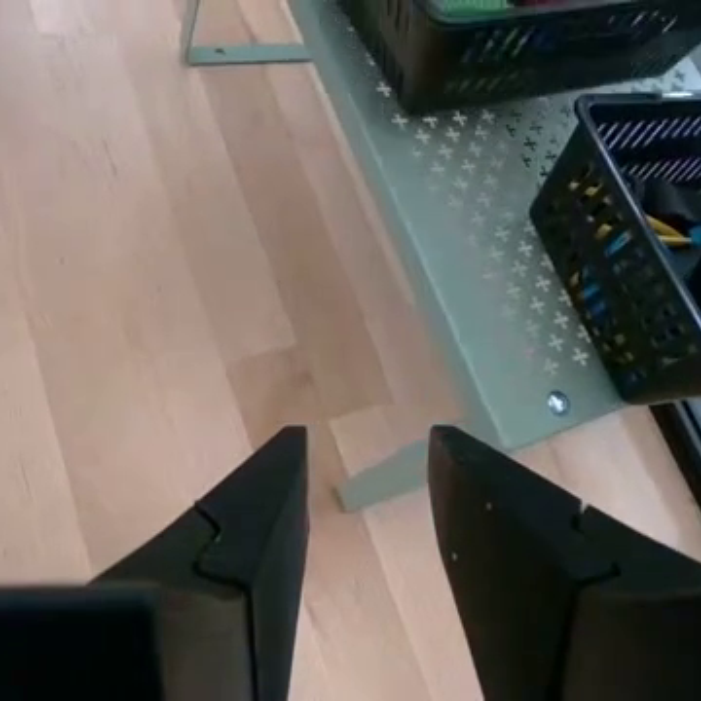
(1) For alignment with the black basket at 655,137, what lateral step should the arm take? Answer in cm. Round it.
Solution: 12 cm right
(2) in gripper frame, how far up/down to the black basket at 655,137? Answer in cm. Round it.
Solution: 5 cm up
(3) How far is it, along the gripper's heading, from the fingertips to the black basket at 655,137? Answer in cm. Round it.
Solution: 16 cm
